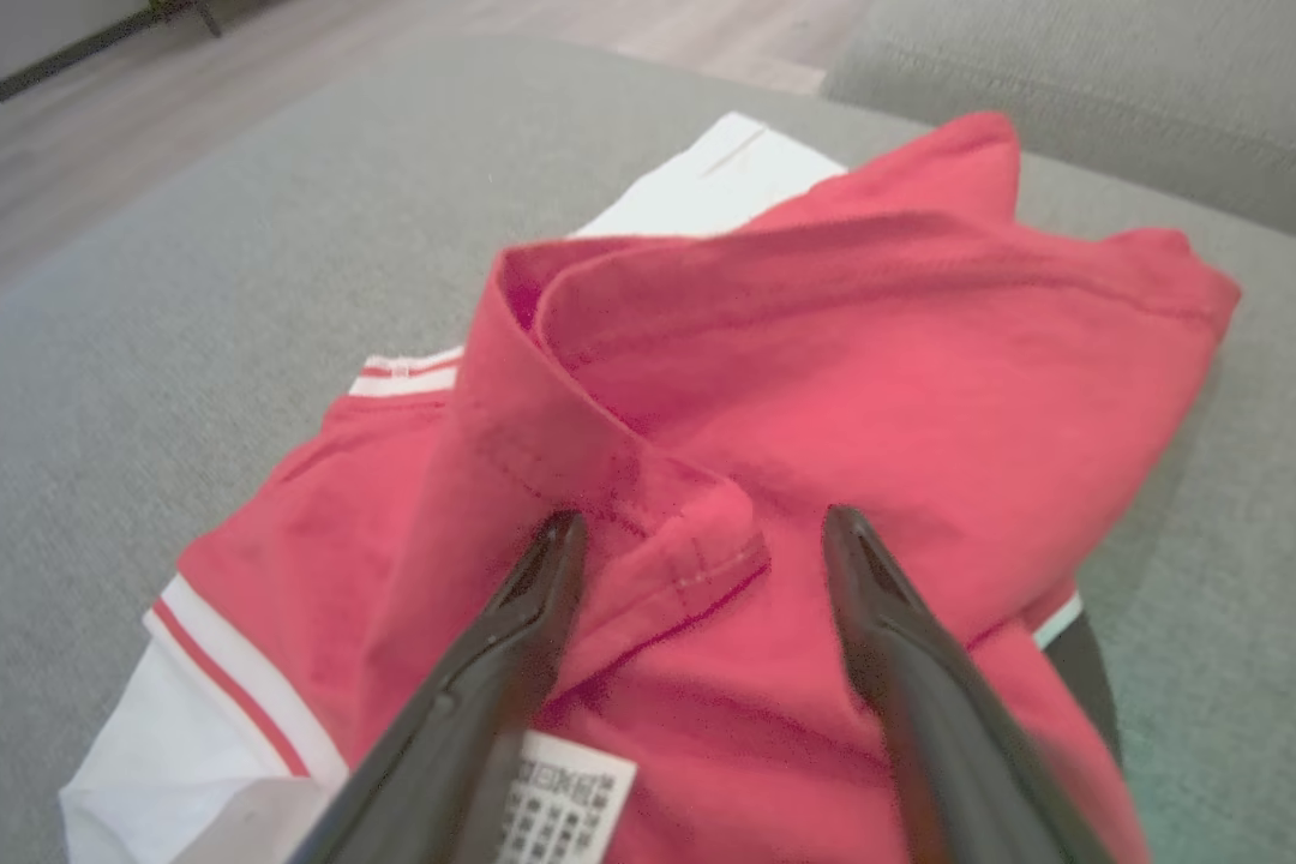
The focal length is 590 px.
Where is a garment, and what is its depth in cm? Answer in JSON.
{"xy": [927, 364], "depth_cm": 12.7}
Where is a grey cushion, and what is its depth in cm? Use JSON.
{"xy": [1273, 106], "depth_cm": 30.5}
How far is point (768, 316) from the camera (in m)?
0.127
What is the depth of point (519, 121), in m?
0.289
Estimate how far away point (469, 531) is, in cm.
10.0
